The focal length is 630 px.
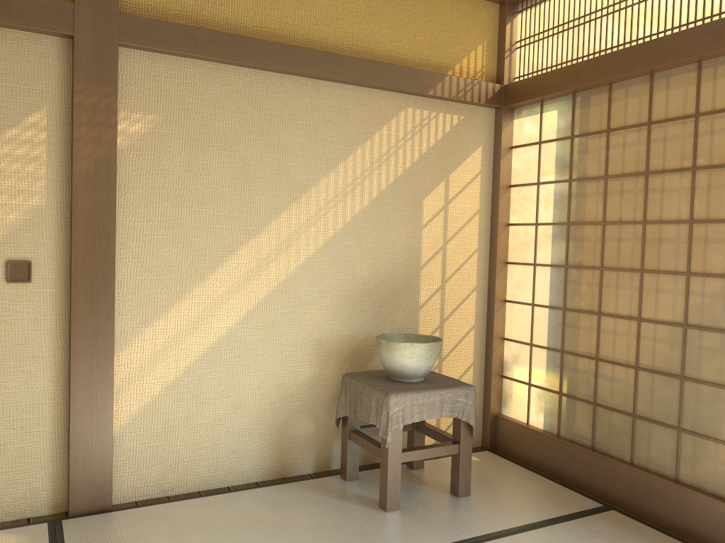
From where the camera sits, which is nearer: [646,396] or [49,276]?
[49,276]

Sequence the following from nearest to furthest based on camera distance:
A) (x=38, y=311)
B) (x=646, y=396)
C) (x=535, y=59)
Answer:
(x=38, y=311)
(x=646, y=396)
(x=535, y=59)

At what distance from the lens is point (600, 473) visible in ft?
11.1

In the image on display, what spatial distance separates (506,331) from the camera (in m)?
4.11

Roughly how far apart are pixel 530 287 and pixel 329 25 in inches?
77.5

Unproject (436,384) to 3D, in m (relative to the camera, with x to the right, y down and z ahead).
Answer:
(0.39, 0.59, 3.28)

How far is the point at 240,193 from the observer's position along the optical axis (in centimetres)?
331

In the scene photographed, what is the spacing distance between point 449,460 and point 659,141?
217 cm

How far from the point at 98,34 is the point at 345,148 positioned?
4.52 feet

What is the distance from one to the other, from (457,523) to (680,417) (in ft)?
3.88

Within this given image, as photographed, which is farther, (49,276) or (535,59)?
(535,59)

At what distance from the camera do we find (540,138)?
3.84 m

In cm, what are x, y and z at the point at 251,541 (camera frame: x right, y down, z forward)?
(-48, 118, 275)

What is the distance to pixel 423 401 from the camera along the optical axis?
3.13m

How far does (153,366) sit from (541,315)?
226 centimetres

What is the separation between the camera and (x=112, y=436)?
3007 mm

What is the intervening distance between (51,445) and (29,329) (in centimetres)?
56

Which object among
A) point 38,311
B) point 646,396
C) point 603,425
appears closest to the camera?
point 38,311

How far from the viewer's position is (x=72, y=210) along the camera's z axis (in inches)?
113

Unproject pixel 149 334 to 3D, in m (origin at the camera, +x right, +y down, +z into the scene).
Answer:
(-1.07, 0.32, 3.13)

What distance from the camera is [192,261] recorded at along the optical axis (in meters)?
3.22

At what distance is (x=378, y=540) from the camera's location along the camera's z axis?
9.15 feet
